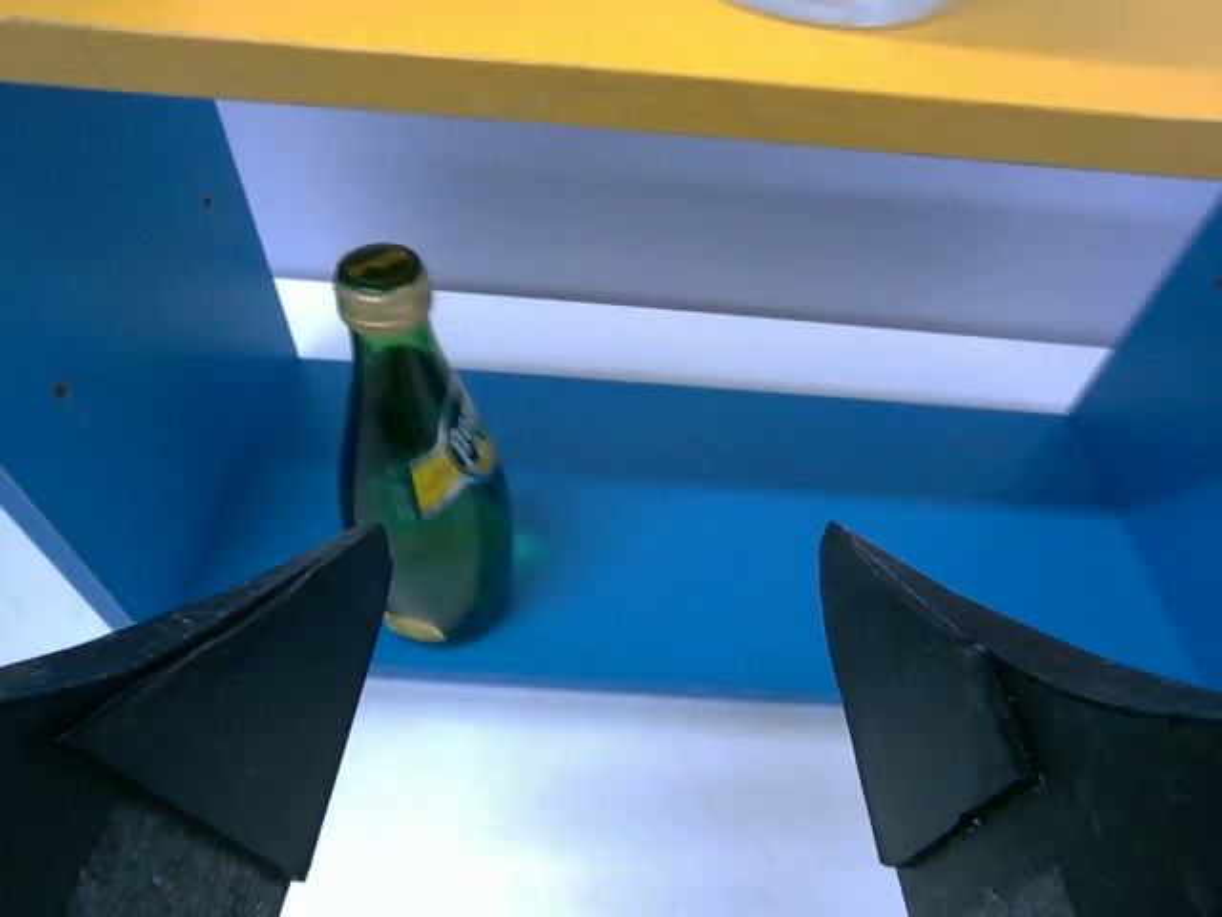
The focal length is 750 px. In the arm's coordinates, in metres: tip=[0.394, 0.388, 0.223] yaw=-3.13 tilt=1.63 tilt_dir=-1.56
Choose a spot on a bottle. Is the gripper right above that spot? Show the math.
Bottle: at (422, 472)
Spot straight below the gripper: (597, 848)
Error right in the image ≈ -0.062 m
Error up in the image ≈ 0.081 m
Image right, in the arm's axes = (cos(yaw), sin(yaw)) = (cos(-3.13), sin(-3.13)) = (-1.000, -0.012)
Image up, in the arm's axes = (-sin(yaw), cos(yaw)) = (0.012, -1.000)
Move = error right × image right + error up × image up = -0.062 × (-1.000, -0.012) + 0.081 × (0.012, -1.000) = (0.063, -0.080) m
Target = tip + move = (0.394, 0.388) + (0.063, -0.080) = (0.457, 0.308) m
Distance to move = √(0.063² + (-0.080)²) = 0.102 m
Lined up (within 0.02 m)? 0.102 ≥ 0.02, so no
